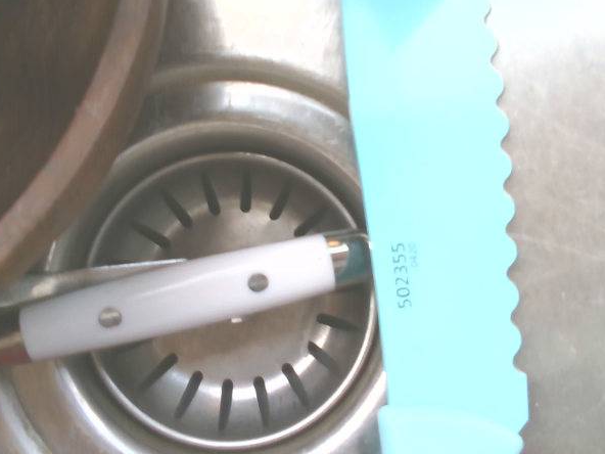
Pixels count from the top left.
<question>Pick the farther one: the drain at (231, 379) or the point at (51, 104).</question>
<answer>The more distant is the drain at (231, 379).</answer>
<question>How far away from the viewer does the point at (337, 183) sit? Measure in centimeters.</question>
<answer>It's roughly 16.6 cm from the lens.</answer>
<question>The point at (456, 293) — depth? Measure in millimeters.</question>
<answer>Maybe 162 mm.</answer>
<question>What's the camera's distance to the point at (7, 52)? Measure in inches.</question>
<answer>Roughly 5.5 in.</answer>
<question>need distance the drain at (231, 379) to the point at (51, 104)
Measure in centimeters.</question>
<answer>Somewhere around 8.7 cm.</answer>
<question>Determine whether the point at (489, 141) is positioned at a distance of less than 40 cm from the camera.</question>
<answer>Yes</answer>
